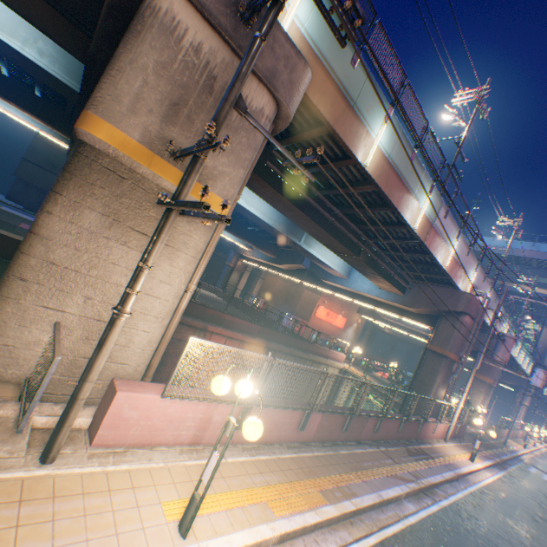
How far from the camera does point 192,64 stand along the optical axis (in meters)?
5.52

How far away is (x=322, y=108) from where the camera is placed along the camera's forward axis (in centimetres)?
863

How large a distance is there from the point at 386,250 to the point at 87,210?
1672 centimetres

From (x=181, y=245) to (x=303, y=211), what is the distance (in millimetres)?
8574

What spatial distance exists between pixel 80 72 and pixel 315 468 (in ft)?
55.8

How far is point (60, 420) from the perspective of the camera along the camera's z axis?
403 cm

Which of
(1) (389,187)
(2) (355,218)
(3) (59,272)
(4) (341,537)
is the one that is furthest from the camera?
(2) (355,218)

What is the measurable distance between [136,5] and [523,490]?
25014mm

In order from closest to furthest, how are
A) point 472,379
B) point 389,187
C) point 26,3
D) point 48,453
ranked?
point 48,453, point 26,3, point 389,187, point 472,379

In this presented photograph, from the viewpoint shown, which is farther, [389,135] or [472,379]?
[472,379]

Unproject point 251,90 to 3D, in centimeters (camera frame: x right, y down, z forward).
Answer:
(-50, -422, 637)

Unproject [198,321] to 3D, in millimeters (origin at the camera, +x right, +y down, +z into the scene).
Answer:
(-4562, 2875, 16821)

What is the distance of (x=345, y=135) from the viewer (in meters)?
9.48

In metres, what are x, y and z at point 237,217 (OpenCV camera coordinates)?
(-3.76, -5.99, 29.35)

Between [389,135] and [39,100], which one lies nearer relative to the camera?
[389,135]

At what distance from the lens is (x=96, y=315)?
5550 mm

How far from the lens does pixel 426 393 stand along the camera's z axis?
739 inches

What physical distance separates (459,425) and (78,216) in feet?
77.6

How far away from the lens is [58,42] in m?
8.58

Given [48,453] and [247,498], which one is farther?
[247,498]

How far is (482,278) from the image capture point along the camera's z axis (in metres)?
21.4

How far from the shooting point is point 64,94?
1269cm

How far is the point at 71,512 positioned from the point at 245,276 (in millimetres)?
54530
